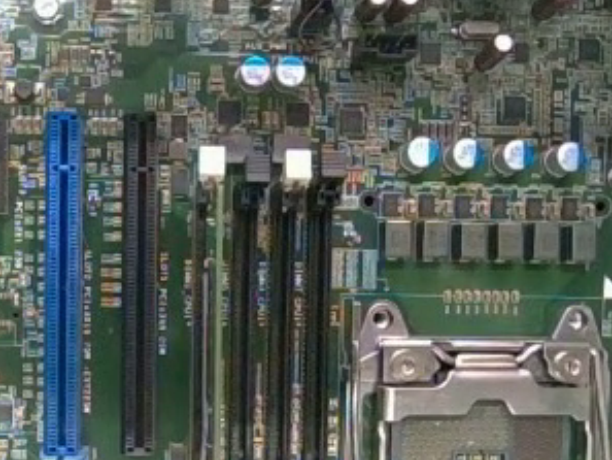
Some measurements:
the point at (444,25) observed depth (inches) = 9.5
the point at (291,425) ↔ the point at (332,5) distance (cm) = 11.1
